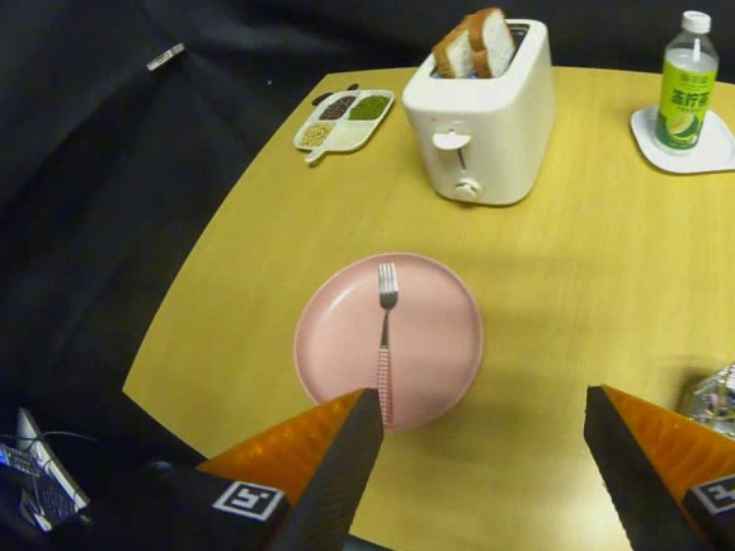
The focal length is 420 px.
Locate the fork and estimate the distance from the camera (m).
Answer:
[386, 304], 0.452 m

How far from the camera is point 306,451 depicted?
112 mm

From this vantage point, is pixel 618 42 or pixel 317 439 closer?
pixel 317 439

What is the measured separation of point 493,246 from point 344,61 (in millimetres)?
651

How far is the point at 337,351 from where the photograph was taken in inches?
17.59

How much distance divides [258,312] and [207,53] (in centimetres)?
82.6

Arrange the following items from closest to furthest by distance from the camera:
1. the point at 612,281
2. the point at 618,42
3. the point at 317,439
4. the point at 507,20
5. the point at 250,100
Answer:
the point at 317,439 < the point at 612,281 < the point at 507,20 < the point at 618,42 < the point at 250,100

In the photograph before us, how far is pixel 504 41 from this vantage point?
382mm

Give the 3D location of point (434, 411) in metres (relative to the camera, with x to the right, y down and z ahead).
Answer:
(0.054, 0.143, 0.358)

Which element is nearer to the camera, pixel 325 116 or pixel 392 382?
pixel 392 382

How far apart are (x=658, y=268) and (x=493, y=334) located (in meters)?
0.188

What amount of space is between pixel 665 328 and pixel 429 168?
13.02 inches

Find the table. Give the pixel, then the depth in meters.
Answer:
(629, 297), 0.347 meters

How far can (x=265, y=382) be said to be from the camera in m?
0.471

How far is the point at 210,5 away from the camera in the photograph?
2.450 ft

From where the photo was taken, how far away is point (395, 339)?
429 mm

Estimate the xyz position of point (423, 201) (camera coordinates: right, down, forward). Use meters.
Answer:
(0.070, -0.110, 0.527)

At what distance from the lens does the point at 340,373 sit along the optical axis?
0.431m

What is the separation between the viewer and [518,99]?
34.7 centimetres
